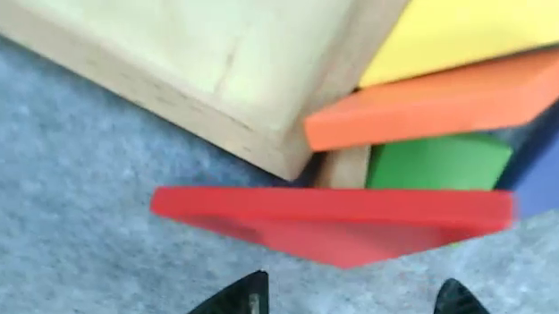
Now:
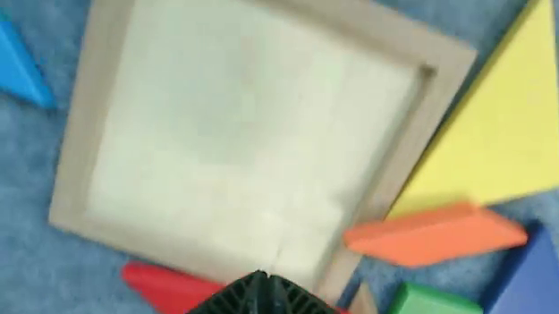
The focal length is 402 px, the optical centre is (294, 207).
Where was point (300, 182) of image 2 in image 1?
out of view
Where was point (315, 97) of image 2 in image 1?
out of view
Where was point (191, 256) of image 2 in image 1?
[91, 37]
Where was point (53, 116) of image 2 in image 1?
out of view
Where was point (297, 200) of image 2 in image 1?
out of view
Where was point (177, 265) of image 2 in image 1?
[69, 53]
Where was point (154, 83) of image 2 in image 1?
out of view
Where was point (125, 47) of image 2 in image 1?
out of view
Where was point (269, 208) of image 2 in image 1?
out of view
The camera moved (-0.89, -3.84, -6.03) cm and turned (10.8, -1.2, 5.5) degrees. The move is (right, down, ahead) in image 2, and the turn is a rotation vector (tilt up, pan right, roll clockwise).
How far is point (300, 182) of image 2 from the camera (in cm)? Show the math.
In image 1: out of view, so can't triangulate
Depth ≈ 16.0 cm
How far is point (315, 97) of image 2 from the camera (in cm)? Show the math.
In image 1: out of view, so can't triangulate
Depth ≈ 14.7 cm
